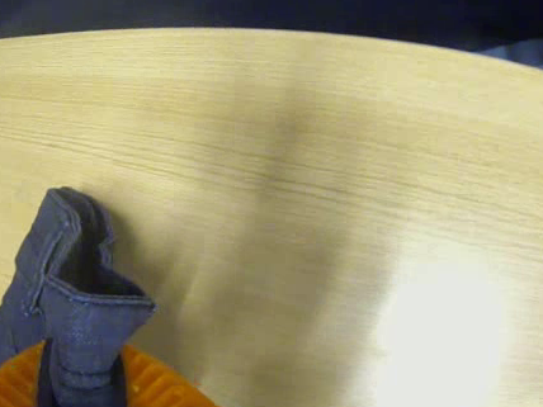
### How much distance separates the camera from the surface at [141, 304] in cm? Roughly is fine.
roughly 13 centimeters

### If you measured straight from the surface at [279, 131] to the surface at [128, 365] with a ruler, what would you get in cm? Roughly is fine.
roughly 17 centimeters

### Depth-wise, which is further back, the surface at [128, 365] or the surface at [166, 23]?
the surface at [166, 23]

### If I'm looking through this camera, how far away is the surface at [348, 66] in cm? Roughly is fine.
roughly 25 centimeters

